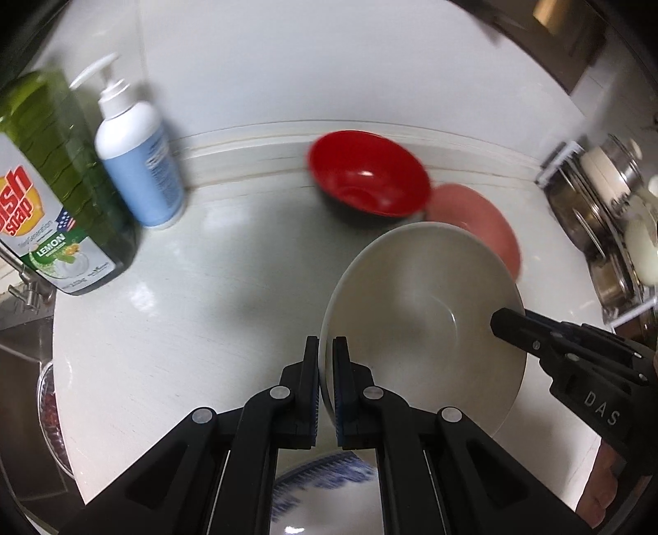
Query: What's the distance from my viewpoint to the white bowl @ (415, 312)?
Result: Approx. 15.3cm.
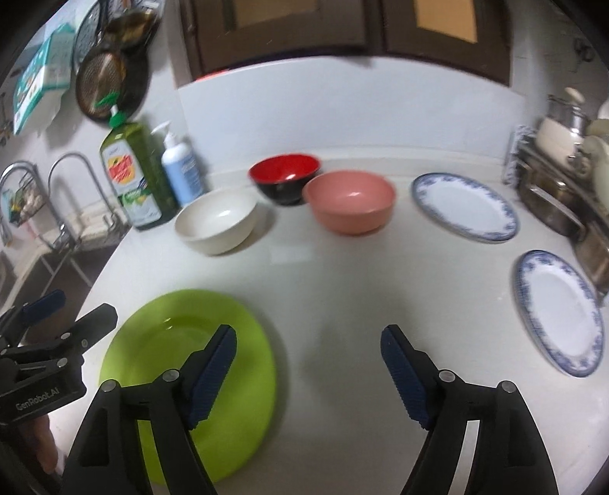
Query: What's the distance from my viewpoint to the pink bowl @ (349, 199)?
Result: Approx. 36.0cm.
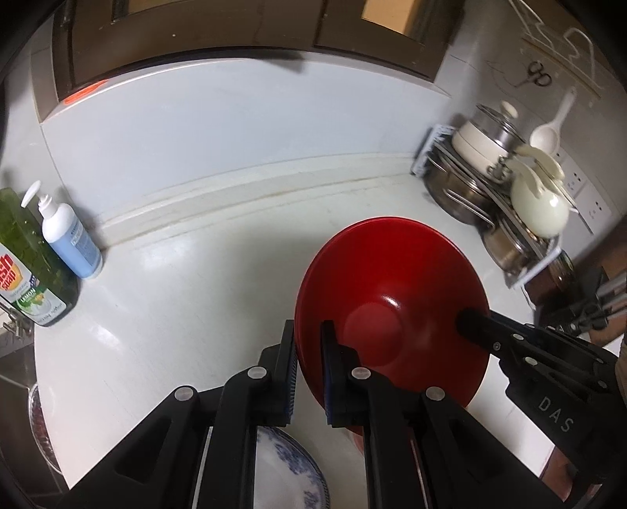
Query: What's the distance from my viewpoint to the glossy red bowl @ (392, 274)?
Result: Approx. 15.4cm.
